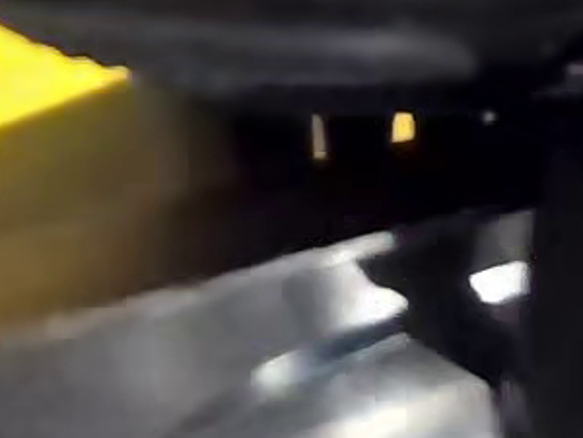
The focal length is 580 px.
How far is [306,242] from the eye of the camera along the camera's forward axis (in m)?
0.075

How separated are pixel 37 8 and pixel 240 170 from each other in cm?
3.2

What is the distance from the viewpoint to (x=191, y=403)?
4.86 inches

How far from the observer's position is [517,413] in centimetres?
7.2

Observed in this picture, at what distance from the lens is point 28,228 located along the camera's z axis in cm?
8.8

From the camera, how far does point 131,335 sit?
0.116 meters

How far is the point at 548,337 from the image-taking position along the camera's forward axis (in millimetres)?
63

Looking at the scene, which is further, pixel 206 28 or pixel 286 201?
pixel 286 201

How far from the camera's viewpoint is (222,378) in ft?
0.400

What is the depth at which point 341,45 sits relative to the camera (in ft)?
0.188

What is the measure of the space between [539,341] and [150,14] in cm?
5.5

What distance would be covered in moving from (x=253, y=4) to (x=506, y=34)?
2.4 centimetres

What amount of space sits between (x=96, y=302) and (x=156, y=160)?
0.024 m

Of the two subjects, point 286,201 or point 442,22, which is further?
point 286,201

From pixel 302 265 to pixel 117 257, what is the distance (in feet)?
0.079

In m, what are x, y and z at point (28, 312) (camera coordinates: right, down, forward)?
(-0.031, 0.011, 0.077)

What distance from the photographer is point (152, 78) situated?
72 millimetres

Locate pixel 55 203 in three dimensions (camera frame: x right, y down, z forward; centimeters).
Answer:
(-3.3, -0.2, 9.1)

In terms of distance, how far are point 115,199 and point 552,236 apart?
0.061 metres

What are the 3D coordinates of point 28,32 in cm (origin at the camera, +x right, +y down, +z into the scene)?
(-2.7, -1.9, 6.6)
